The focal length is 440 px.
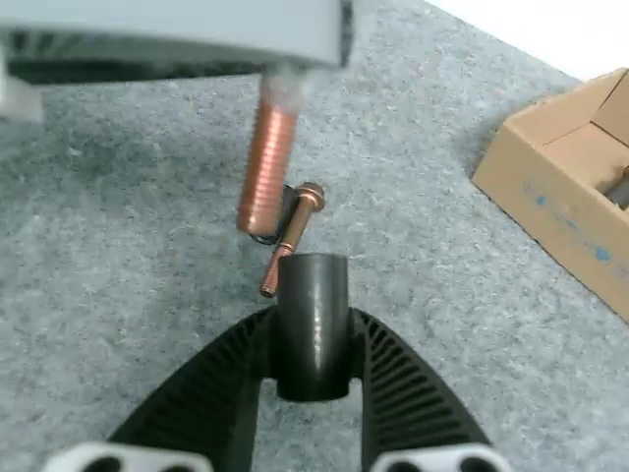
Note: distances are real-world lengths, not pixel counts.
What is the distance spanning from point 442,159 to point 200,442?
0.269 meters

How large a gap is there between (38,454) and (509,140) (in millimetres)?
275

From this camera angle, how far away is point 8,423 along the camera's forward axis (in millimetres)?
176

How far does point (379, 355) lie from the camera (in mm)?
106

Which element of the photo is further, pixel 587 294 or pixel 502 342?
pixel 587 294

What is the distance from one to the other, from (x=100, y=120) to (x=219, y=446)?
266mm

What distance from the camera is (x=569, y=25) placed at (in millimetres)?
386

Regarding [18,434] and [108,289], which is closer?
[18,434]

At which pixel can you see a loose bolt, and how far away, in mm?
(290,237), 238 mm

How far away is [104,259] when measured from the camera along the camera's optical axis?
226mm

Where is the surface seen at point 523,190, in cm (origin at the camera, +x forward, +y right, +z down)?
(26.7, 11.8, -2.8)

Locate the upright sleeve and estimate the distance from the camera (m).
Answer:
(313,286), 0.111 m

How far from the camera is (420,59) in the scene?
386 mm

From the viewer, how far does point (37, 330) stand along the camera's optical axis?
199 millimetres

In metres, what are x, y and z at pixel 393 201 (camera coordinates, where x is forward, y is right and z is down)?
(0.279, 0.042, -0.022)

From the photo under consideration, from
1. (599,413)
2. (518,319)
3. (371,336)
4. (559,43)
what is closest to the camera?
(371,336)

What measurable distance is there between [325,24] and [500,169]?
8.80 inches

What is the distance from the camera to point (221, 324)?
0.213 meters

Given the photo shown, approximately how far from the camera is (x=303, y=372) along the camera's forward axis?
0.109 m
